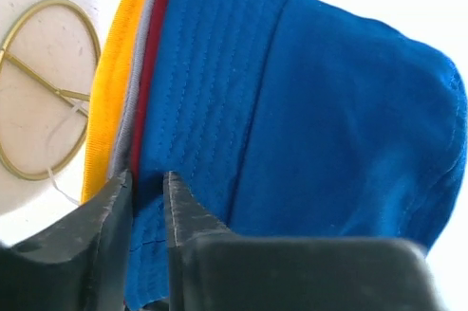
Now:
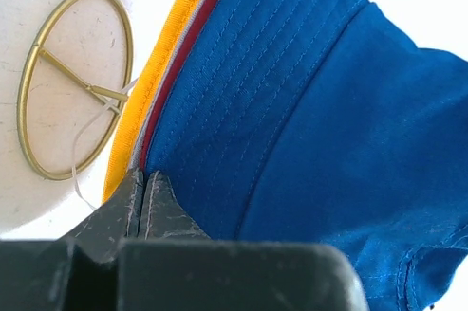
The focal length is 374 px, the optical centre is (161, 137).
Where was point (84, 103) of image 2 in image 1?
[55, 107]
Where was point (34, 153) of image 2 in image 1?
[6, 151]
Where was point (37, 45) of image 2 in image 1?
[3, 49]
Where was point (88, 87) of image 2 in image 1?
[57, 91]
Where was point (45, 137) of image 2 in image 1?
[16, 136]
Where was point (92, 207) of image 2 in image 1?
[70, 210]
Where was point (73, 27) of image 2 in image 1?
[39, 35]
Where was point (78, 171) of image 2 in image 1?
[54, 172]
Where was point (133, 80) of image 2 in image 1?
hidden
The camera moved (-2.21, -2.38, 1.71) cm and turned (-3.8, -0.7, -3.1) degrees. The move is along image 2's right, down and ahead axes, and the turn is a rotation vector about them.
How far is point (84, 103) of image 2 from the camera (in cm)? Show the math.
Match in image 1: (55, 107)
Lens distortion: small
Corrected for the turn = (55, 107) rotated by (3.8, 0.7, 3.1) degrees = (62, 76)
Shift in y = 76 − 103 = -27 px
Pixels from centre = 76 − 137 = -61 px
Depth = (focal length × move down − pixels from centre × move ahead) ÷ shift = (374 × (-2.38) − (-61) × 1.71) ÷ (-27) = (-890.12 − (-104.31)) ÷ (-27) = -785.81 ÷ (-27) = 29.1 cm
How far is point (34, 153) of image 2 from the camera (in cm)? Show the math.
Match in image 1: (6, 151)
Lens distortion: small
Corrected for the turn = (6, 151) rotated by (3.8, 0.7, 3.1) degrees = (11, 118)
Shift in y = 118 − 153 = -35 px
Pixels from centre = 118 − 137 = -19 px
Depth = (focal length × move down − pixels from centre × move ahead) ÷ shift = (374 × (-2.38) − (-19) × 1.71) ÷ (-35) = (-890.12 − (-32.49)) ÷ (-35) = -857.63 ÷ (-35) = 24.5 cm
